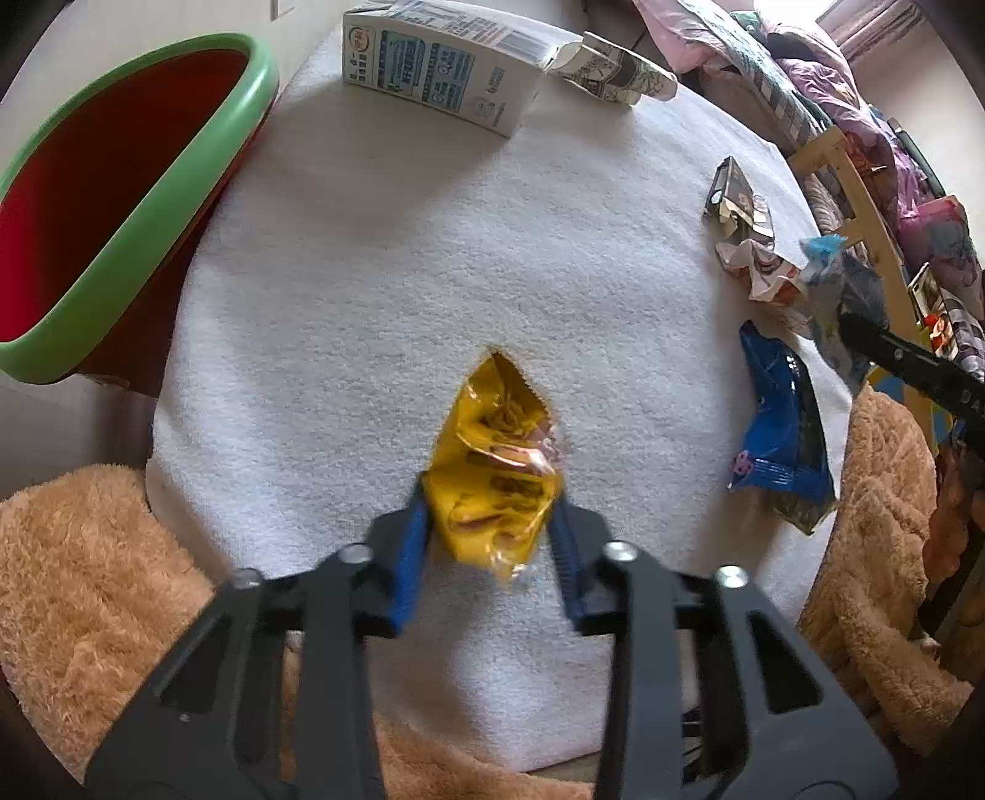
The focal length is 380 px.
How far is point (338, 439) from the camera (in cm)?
12.1
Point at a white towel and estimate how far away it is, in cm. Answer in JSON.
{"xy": [381, 240], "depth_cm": 14.0}
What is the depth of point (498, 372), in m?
0.111
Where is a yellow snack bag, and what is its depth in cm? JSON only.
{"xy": [494, 479], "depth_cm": 10.2}
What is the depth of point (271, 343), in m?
0.119
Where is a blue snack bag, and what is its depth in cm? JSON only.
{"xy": [781, 460], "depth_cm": 15.0}
